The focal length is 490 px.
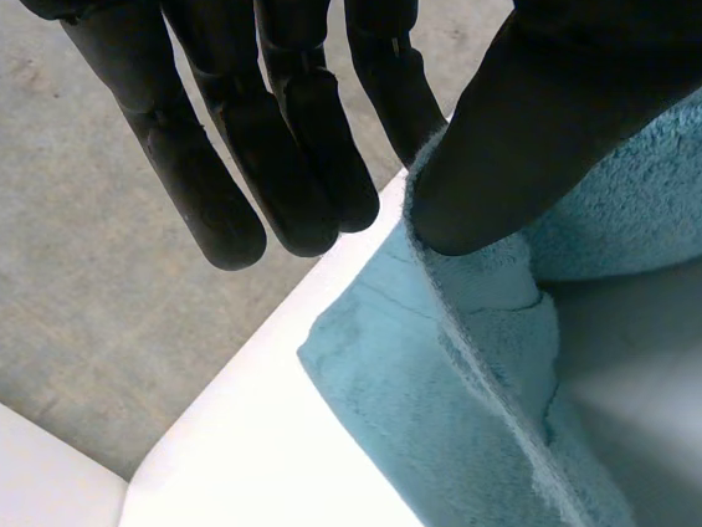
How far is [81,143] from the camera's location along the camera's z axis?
59.9 centimetres

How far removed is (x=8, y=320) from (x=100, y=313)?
10.2cm

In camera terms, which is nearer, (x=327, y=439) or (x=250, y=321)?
(x=327, y=439)

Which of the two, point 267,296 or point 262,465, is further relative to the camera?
point 267,296

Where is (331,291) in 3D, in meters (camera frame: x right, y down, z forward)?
(-0.024, 0.033, 0.585)

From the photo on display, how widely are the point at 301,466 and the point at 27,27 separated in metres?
0.581

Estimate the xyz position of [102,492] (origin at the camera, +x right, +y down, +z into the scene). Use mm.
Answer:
(-296, 274, 585)

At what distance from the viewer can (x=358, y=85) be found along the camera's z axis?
0.686 meters

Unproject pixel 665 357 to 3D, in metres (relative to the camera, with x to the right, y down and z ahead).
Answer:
(0.123, 0.037, 0.186)

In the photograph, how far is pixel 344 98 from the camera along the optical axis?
0.684 m

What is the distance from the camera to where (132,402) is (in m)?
0.652

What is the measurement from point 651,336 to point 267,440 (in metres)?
0.332

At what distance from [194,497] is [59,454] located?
24.4 cm

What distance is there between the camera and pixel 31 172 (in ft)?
1.931

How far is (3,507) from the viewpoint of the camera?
0.469 m

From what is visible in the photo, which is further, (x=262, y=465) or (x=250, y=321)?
(x=250, y=321)

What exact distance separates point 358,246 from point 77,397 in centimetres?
41.0

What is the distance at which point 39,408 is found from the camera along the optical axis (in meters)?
0.621

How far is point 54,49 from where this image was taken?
0.579 m

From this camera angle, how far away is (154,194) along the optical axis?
0.630 meters

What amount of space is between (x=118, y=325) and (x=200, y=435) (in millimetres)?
189
